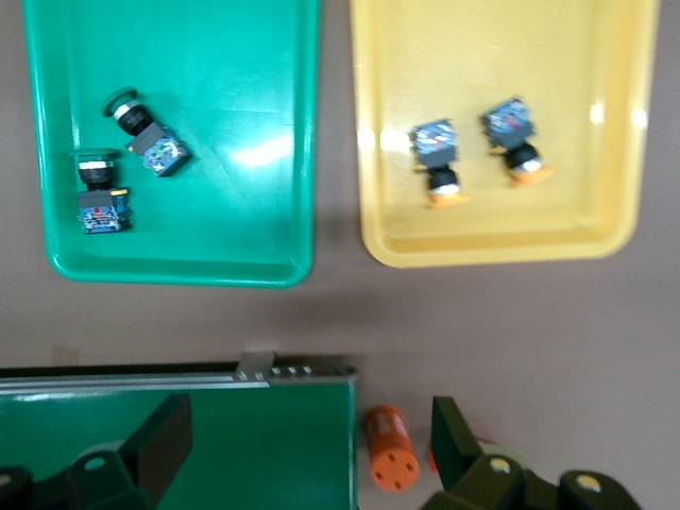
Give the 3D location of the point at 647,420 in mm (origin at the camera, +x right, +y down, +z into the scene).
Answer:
(348, 187, 465)

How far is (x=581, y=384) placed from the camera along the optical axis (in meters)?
0.454

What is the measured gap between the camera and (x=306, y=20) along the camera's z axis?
1.180ft

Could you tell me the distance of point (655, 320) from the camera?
17.44 inches

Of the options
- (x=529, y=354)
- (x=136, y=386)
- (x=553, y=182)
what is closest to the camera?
(x=136, y=386)

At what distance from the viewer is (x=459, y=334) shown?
0.440 m

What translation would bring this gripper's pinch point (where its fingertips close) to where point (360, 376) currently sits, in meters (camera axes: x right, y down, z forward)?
(0.030, 0.071, 0.283)

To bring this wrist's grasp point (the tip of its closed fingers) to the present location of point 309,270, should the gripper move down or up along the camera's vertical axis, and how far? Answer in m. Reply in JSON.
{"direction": "up", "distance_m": 0.046}

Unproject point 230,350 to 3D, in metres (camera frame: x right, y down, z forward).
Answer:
(-0.120, 0.099, 0.436)

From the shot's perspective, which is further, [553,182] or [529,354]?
[529,354]

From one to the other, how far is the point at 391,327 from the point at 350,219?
0.123 meters

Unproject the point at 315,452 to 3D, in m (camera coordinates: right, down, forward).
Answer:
(-0.026, 0.185, 0.388)

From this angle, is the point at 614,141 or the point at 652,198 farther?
the point at 652,198

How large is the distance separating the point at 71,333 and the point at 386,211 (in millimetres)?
352

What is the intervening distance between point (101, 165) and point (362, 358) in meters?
0.318

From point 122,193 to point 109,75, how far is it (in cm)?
11.2

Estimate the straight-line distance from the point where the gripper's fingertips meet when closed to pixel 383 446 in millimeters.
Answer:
259

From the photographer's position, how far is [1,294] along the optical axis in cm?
42.0

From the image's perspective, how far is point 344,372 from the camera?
0.387 metres

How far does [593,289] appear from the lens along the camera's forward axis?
43.5 cm

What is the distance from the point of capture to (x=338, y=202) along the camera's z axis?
0.411 meters

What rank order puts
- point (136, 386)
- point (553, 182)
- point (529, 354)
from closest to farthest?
1. point (136, 386)
2. point (553, 182)
3. point (529, 354)

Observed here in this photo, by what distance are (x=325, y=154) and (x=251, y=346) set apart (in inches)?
8.44

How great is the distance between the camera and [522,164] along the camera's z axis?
38.0 centimetres

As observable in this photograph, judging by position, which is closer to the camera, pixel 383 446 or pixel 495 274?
pixel 383 446

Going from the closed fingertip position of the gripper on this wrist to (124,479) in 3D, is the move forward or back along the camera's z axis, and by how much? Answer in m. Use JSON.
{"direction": "back", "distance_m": 0.064}

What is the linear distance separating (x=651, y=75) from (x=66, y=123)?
1.852ft
